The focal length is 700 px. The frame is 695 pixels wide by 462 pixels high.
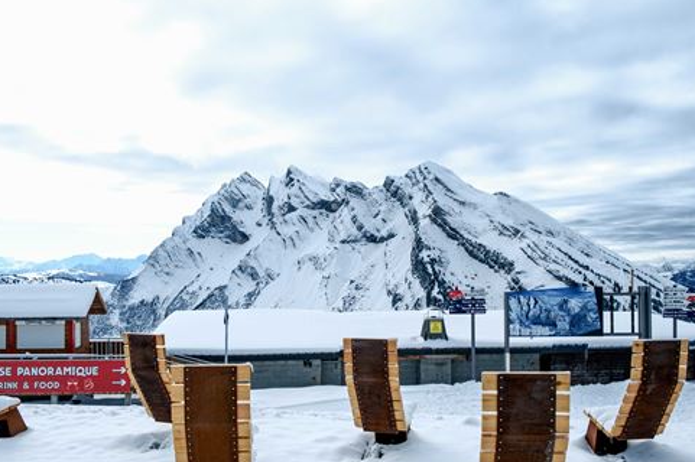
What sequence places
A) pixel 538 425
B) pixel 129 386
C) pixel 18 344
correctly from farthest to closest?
pixel 18 344 → pixel 129 386 → pixel 538 425

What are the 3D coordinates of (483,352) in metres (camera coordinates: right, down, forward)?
(4.68, 4.24, 24.21)

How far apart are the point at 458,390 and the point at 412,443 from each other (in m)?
12.4

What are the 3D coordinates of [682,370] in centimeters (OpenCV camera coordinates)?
(364, 152, 773)

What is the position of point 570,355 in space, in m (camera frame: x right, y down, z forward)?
(7.72, 4.36, 24.51)

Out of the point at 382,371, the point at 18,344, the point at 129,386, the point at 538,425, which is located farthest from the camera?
the point at 18,344

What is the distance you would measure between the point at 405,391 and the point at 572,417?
24.9 feet

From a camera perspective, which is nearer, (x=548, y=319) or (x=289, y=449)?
(x=289, y=449)

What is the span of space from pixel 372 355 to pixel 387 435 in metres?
1.02

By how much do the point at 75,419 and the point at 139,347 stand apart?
344cm

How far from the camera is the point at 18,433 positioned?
32.0 feet

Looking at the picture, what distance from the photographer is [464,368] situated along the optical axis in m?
24.3

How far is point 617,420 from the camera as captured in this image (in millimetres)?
7892

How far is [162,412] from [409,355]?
597 inches

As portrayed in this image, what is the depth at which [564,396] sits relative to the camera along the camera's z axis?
5.80 m

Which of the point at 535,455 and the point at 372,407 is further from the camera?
the point at 372,407

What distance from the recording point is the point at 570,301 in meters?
17.2

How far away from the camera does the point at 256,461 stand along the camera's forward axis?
812 cm

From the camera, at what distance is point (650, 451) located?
797 centimetres

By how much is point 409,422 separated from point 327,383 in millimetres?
15599

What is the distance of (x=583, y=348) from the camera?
24.1m

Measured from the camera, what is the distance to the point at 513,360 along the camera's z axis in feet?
79.5

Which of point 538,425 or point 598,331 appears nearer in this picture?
point 538,425
